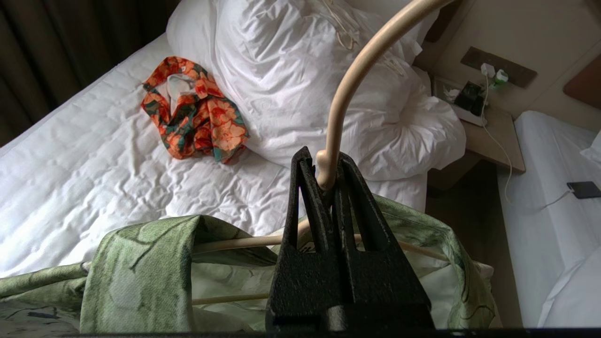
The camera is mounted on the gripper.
Is the point at (514, 186) in front of the point at (350, 13), as seen from the camera? Answer: No.
how far away is the point at (559, 191) from the camera in this shot
Round it. Answer: 1.2 metres.
Let me know the depth of the nightstand at (485, 139). Round it. Answer: 1.4 metres.
What is the distance between the camera and the point at (440, 102)? Round it. Answer: 1.1 metres.
